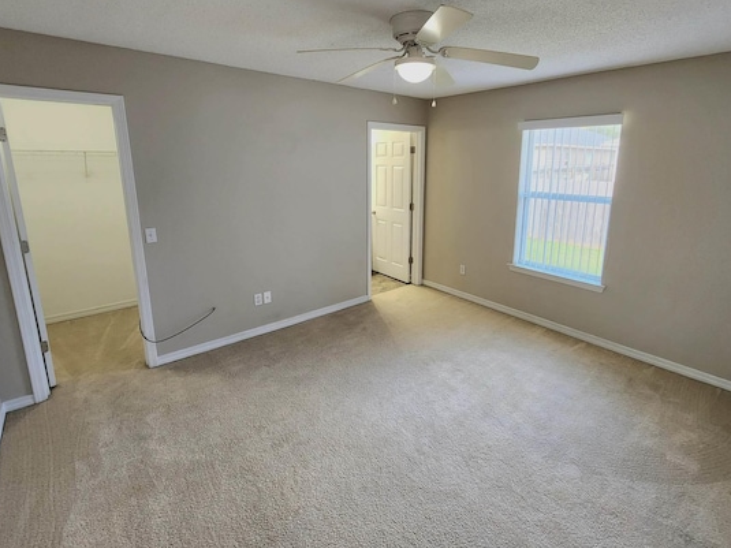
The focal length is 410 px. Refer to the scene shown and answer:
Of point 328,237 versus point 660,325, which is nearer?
point 660,325

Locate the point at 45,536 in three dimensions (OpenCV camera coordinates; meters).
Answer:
(-1.46, 1.20, 1.92)

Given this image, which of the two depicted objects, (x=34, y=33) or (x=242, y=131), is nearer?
(x=34, y=33)

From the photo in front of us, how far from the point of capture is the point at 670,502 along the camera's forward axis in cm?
198

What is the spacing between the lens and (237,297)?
3862mm

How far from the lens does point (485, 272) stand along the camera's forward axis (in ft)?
15.2

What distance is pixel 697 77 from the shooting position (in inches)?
110

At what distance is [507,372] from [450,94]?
10.2 ft

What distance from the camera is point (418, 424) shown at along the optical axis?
8.67 ft

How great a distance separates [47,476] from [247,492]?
113 centimetres

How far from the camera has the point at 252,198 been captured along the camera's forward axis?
376 cm

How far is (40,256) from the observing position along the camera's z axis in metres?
4.28

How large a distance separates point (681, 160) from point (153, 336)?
4353 mm

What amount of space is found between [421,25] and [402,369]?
7.94 ft

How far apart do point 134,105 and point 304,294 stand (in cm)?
221

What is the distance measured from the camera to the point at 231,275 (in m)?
3.78

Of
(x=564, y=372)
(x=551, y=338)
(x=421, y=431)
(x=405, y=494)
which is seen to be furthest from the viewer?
(x=551, y=338)

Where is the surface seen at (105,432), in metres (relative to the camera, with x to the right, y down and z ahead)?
(-1.63, 1.00, 2.63)

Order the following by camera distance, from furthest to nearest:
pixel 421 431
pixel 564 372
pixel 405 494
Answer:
1. pixel 564 372
2. pixel 421 431
3. pixel 405 494

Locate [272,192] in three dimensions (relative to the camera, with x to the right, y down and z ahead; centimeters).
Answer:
(-87, -77, 388)

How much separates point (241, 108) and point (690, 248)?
3.78 metres

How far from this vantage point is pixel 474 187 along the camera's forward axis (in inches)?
180

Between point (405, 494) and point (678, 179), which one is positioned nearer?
point (405, 494)
